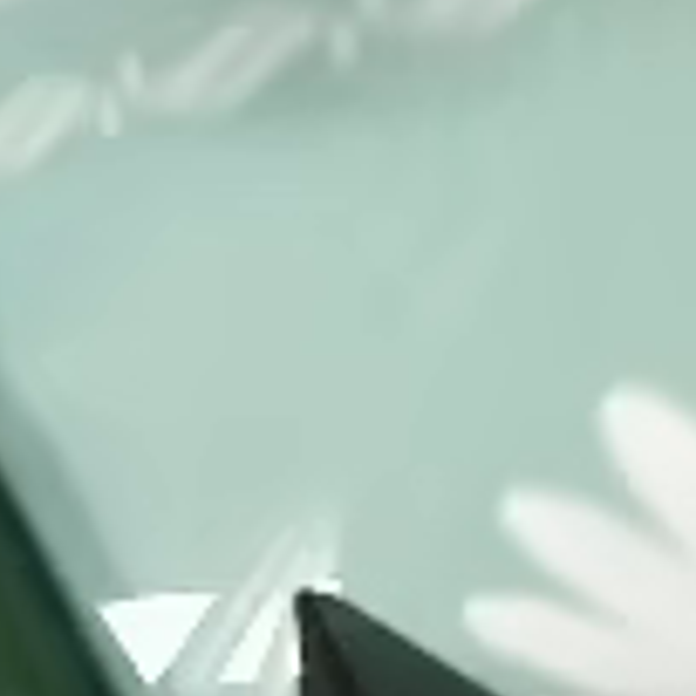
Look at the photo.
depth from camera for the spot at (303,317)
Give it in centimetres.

23.2 cm

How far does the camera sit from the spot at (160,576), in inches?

10.6 in

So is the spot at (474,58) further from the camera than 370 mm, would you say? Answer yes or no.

No

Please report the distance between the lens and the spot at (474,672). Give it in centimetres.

25.7 cm

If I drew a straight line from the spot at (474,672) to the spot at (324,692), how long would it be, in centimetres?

7.8 cm

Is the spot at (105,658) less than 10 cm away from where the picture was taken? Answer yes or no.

No

